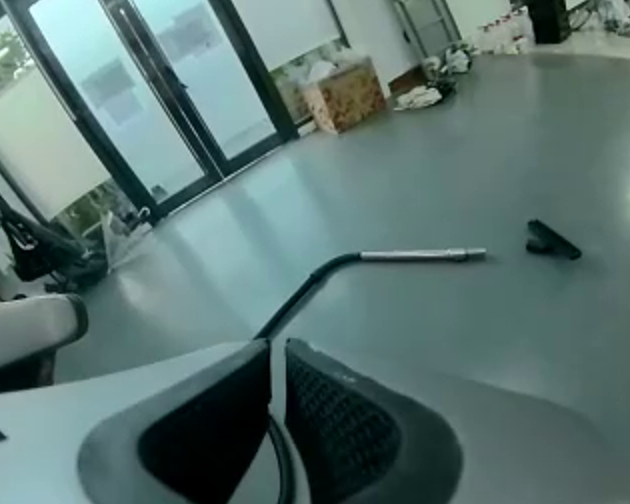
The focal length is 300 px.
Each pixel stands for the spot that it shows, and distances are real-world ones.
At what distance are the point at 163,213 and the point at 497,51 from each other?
3.657 meters

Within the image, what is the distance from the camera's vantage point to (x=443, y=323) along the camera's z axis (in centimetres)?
94.0

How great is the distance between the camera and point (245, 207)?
6.816 feet

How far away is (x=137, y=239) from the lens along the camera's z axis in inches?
94.99

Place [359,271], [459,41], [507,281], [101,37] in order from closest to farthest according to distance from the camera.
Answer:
[507,281] → [359,271] → [101,37] → [459,41]

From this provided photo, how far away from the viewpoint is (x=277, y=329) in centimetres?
118.0

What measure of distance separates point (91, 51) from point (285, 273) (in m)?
2.309

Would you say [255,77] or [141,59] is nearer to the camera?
[141,59]

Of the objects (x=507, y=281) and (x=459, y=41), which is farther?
(x=459, y=41)

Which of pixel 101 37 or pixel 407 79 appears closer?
pixel 101 37

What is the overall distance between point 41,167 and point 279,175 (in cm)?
210.5

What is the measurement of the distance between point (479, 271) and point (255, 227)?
1.255 metres

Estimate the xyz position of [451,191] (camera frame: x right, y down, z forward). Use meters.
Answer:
(0.645, -0.270, 1.361)

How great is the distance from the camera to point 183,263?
1.840 meters

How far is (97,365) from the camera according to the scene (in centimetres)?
138.4

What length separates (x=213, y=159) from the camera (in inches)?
97.60

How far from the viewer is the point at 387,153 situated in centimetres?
185.9

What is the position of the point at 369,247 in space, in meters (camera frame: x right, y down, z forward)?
(0.235, -0.019, 1.323)

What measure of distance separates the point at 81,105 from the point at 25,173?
0.833 m

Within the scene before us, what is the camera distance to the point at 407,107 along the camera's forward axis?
2242 millimetres

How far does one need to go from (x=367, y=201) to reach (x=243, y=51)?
5.728ft

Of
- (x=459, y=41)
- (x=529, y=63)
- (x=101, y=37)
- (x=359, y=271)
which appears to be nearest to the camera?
(x=359, y=271)

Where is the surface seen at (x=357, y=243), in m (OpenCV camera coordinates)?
(0.189, -0.038, 1.369)
